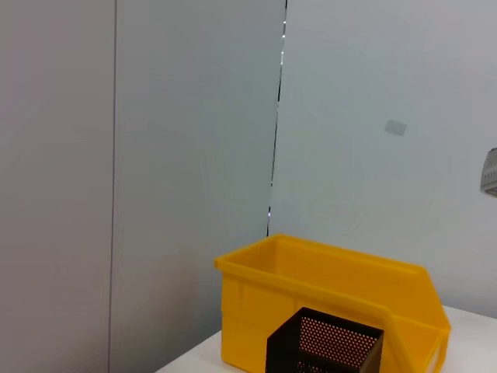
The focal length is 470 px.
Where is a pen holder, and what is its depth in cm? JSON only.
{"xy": [321, 346], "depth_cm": 40.6}
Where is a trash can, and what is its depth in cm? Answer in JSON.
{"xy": [326, 302], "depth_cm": 42.7}
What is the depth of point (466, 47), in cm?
69.0
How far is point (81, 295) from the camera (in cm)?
46.3
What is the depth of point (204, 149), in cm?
62.3
